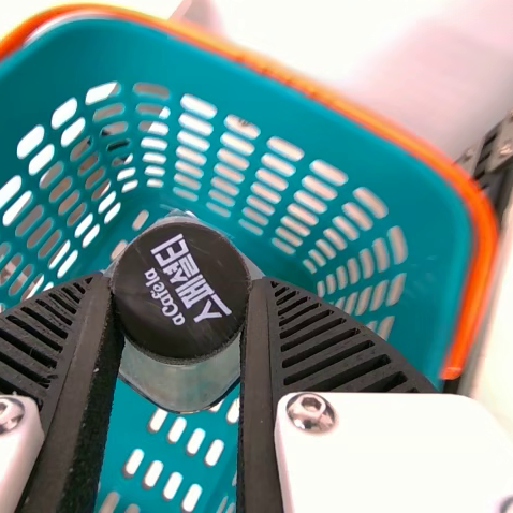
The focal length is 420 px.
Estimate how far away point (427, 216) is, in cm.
23.8
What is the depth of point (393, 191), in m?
0.258
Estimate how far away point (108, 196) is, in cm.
36.6
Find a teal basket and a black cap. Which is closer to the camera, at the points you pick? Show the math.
Teal basket: pixel (111, 126), depth ≈ 31.2 cm
Black cap: pixel (180, 277), depth ≈ 11.7 cm
Compare the depths: 11.7 < 31.2
Closer to the camera: black cap
